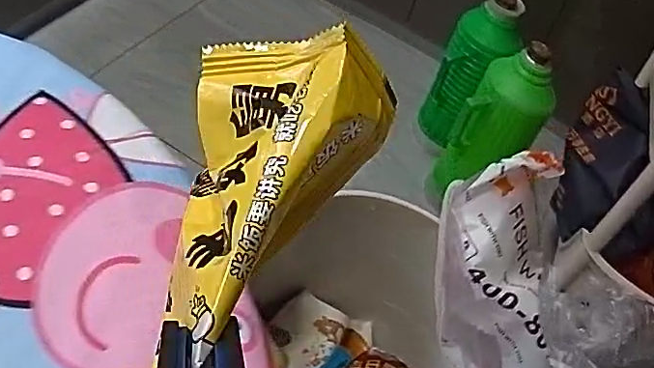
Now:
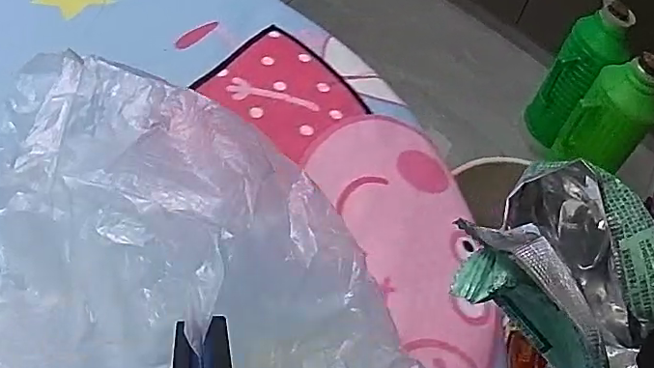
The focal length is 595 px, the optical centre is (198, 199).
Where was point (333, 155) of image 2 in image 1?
[81, 236]
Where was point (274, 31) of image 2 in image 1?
[41, 97]
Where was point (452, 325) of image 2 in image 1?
out of view
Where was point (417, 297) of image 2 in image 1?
out of view
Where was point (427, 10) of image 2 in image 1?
[313, 18]
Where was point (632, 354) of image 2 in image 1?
moved
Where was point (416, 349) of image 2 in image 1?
out of view
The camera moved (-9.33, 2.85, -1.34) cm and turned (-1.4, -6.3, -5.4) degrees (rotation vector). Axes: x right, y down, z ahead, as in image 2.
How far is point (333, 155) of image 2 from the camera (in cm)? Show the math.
Match in image 1: (81, 236)
Lens distortion: small
Without the rotation = (81, 236) rotated by (1.4, 6.3, 5.4) degrees = (146, 213)
Shift in x = 146 - 333 = -187 px
Pixels from centre = 146 - 198 = -52 px
Depth = (focal length × move right - pixels from centre × move ahead) / shift = (595 × (-9.33) - (-52) × (-1.34)) / (-187) = (-5551.35 - 69.68) / (-187) = -5621.03 / (-187) = 30.1 cm
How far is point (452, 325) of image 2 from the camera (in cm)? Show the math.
Match in image 1: out of view, so can't triangulate
Depth by eye ≈ 24.2 cm
